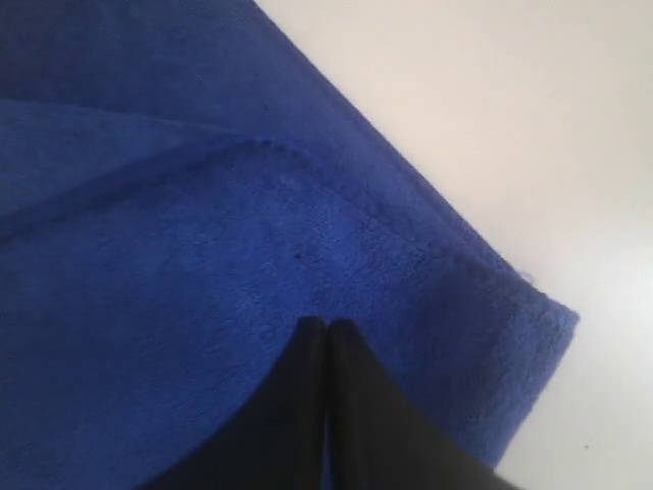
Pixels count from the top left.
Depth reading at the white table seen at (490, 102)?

Looks like 17.4 centimeters.

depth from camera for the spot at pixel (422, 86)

It's 17.0 centimeters away.

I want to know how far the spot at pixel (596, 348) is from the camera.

That's 17.2 centimeters.

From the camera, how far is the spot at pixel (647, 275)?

Roughly 17.8 centimeters from the viewpoint.

